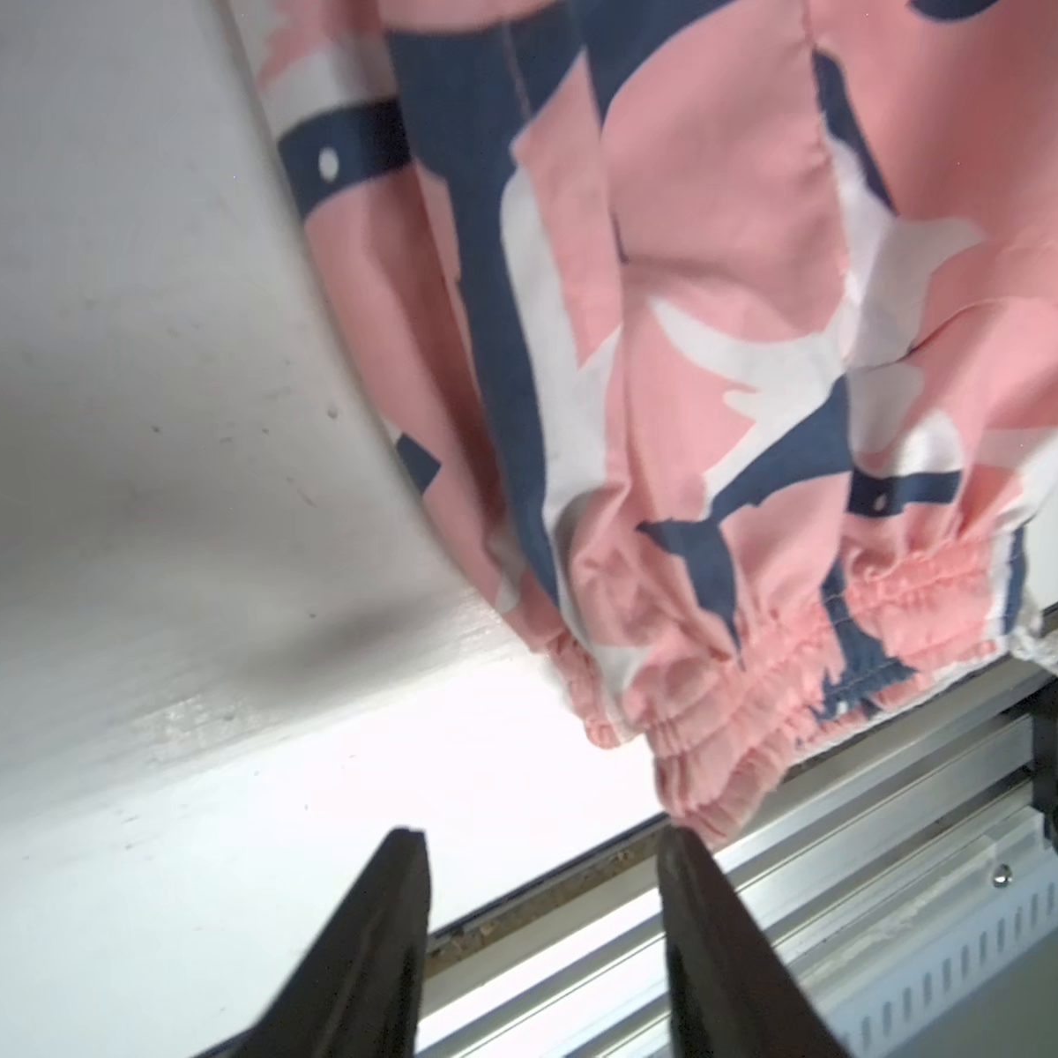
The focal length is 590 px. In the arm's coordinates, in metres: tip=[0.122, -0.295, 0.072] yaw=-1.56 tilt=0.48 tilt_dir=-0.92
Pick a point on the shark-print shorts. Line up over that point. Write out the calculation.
Shark-print shorts: pixel (718, 322)
Going straight down, the gripper lands at: (459, 688)
Error right in the picture ≈ 0.050 m
Error up in the picture ≈ 0.081 m
Picture right, in the arm's axes = (cos(yaw), sin(yaw)) = (cos(-1.56), sin(-1.56)) = (0.011, -1.000)
Picture up, in the arm's axes = (-sin(yaw), cos(yaw)) = (1.000, 0.011)
Move = error right · picture right + error up · picture up = 0.050 · (0.011, -1.000) + 0.081 · (1.000, 0.011) = (0.082, -0.049) m
Goal = tip + move = (0.122, -0.295) + (0.082, -0.049) = (0.204, -0.344) m
Distance to move = √(0.082² + (-0.049)²) = 0.096 m
Lined up before the move (within 0.02 m)? 0.096 ≥ 0.02, so no
